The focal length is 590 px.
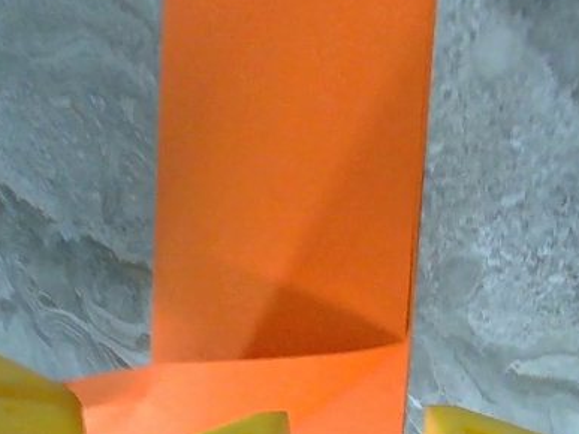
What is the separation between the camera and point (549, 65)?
12.3 centimetres

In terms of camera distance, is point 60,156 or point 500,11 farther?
point 60,156

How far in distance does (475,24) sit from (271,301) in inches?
3.84

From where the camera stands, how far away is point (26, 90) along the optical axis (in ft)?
0.861

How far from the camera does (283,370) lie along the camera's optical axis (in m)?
0.178

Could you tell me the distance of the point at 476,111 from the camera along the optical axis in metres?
0.135

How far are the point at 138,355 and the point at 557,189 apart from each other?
164 mm

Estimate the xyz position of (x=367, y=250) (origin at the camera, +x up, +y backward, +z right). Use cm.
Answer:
(-0.9, -15.7, 2.1)

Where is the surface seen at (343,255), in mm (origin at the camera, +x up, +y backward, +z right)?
(-11, -162, 15)

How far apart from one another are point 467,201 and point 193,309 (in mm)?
105

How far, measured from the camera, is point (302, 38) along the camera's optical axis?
0.541 feet

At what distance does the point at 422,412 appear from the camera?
150mm

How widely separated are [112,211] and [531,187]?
0.158 metres

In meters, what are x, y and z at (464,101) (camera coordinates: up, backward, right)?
(0.028, -0.137, 0.042)

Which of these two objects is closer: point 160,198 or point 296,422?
point 296,422

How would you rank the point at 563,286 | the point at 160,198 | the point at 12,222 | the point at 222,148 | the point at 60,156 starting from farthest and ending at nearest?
the point at 12,222, the point at 60,156, the point at 160,198, the point at 222,148, the point at 563,286

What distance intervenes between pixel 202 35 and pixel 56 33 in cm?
9.1

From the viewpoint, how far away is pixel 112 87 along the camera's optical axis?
22.4cm

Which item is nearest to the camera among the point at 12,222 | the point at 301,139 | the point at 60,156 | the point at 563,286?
the point at 563,286

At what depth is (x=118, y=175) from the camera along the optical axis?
225 millimetres

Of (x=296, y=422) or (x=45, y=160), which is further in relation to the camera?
(x=45, y=160)

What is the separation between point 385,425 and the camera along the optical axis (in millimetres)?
157
